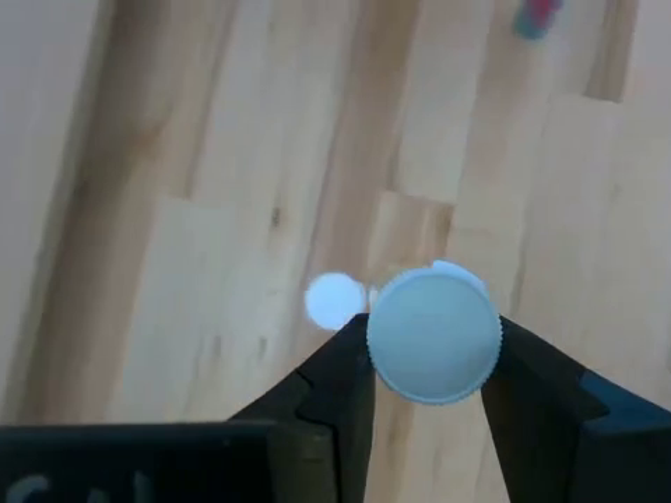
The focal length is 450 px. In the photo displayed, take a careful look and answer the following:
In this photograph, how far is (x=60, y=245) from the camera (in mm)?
290

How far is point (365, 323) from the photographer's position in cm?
9.7

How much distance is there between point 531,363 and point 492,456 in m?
0.211

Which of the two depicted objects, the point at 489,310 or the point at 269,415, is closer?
the point at 269,415

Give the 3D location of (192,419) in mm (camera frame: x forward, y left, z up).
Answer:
(273, 83, -99)

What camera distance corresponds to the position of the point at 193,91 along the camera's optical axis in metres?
0.288

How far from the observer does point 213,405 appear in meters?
0.272

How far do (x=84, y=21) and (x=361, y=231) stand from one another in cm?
18.2

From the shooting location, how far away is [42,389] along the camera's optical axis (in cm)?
28.5

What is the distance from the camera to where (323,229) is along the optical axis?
0.272 metres

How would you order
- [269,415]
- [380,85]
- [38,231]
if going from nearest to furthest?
[269,415]
[38,231]
[380,85]

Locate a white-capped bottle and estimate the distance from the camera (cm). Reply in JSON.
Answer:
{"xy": [435, 336], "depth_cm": 8.6}

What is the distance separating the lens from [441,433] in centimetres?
25.5

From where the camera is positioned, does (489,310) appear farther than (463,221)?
No

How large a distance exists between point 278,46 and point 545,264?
209 mm

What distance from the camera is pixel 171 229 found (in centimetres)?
28.3

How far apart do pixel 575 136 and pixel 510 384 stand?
0.763 ft

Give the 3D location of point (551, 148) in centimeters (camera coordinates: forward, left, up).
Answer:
(25.9, -13.0, 6.2)
